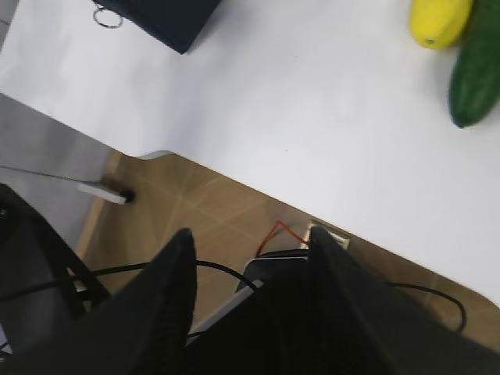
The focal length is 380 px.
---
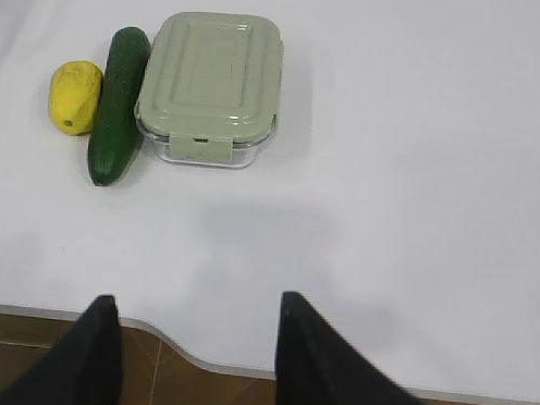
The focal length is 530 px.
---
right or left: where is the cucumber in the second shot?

left

